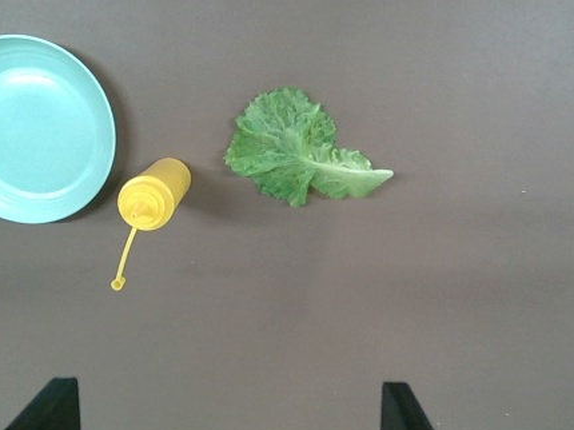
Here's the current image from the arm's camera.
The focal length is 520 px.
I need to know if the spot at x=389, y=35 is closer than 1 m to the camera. yep
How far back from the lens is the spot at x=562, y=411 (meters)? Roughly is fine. approximately 0.65 m
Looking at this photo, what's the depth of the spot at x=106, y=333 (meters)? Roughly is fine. approximately 0.62 m
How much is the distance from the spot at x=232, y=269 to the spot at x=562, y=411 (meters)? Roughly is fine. approximately 0.45 m
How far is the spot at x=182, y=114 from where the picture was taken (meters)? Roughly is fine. approximately 0.56 m
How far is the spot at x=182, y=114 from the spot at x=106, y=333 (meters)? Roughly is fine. approximately 0.28 m
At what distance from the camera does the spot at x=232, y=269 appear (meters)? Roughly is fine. approximately 0.60 m
